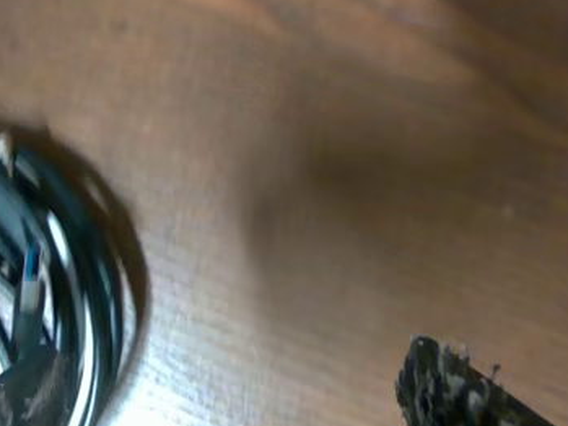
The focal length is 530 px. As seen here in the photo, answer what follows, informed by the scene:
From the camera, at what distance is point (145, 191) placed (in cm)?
17.6

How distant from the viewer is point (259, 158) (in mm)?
179

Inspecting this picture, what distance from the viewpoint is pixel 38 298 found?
15.5 cm

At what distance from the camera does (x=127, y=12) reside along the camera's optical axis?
177 millimetres

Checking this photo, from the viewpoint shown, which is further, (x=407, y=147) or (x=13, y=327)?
(x=407, y=147)

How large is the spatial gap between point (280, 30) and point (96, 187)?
8.3cm

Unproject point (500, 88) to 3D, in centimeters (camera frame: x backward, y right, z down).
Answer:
(-18.5, 7.1, -4.2)

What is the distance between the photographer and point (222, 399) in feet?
0.581

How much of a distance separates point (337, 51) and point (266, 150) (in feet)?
0.136

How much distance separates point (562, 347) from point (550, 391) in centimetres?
1.5

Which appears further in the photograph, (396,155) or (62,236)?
(396,155)

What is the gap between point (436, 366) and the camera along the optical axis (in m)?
0.088

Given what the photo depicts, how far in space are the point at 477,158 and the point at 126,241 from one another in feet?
0.398

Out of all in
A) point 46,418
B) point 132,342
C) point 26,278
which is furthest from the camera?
point 132,342

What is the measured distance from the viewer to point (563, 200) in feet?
0.609

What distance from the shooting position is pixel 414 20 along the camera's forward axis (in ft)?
0.601

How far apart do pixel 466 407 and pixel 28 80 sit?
0.167 meters

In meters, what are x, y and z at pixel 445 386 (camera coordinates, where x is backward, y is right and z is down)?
(-0.083, 0.024, 0.026)

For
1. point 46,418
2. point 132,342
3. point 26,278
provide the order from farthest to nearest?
1. point 132,342
2. point 26,278
3. point 46,418

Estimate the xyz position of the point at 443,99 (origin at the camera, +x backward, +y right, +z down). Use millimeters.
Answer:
(-183, 53, -38)

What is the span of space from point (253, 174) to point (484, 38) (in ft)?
0.296

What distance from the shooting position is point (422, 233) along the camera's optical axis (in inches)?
7.18

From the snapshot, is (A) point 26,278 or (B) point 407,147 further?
(B) point 407,147
